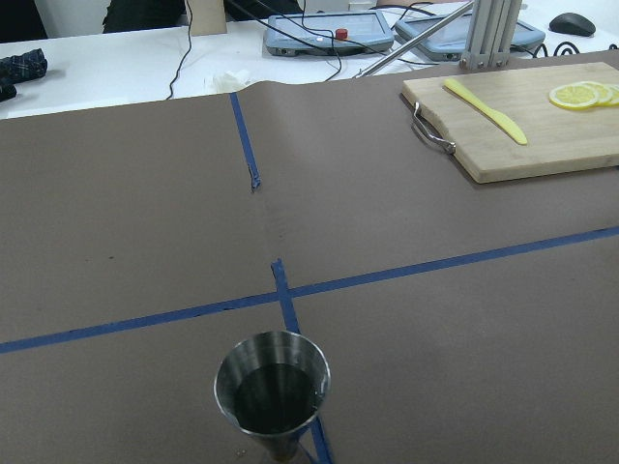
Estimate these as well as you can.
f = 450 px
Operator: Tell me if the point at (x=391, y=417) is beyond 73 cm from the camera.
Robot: No
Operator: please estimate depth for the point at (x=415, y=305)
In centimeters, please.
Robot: About 36.1 cm
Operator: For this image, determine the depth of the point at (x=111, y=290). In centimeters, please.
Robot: About 37.9 cm
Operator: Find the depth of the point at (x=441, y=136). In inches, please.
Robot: About 21.5 in
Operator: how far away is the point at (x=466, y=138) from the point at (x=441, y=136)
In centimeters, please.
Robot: About 3.7 cm
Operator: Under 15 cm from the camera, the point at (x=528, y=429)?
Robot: No
